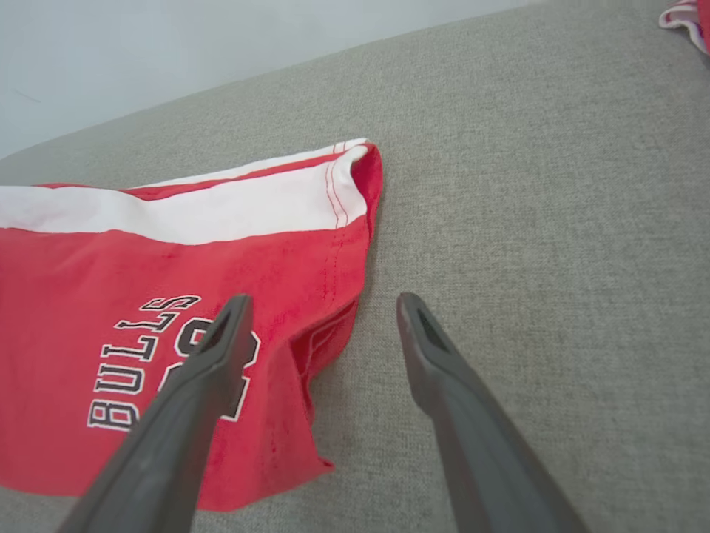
Which is nearer in depth, the point at column 642, row 289 or the point at column 500, row 175?
1) the point at column 500, row 175
2) the point at column 642, row 289
Answer: 2
So is the point at column 194, row 316 further from the camera than 30cm, would you say?
1) Yes
2) No
Answer: 2
Please identify which of the point at column 524, row 252 and the point at column 184, row 27 is nearest the camera.
1) the point at column 524, row 252
2) the point at column 184, row 27
Answer: 1
how far between the point at column 194, row 316 and the point at column 524, row 252
1) 8.3cm
2) 4.9cm
3) 14.1cm
Answer: 3
Need depth of the point at column 613, row 243 from the camera.
1) 14.0cm
2) 30.6cm
3) 45.3cm
4) 20.7cm
Answer: 1
how far the point at column 642, row 289 from the point at column 613, row 243
1) 3.2cm
2) 2.1cm
Answer: 2
In this picture, how far from the camera is the point at column 341, row 295?
1) 52.3cm
2) 28.3cm
3) 8.3cm
4) 15.3cm
Answer: 4
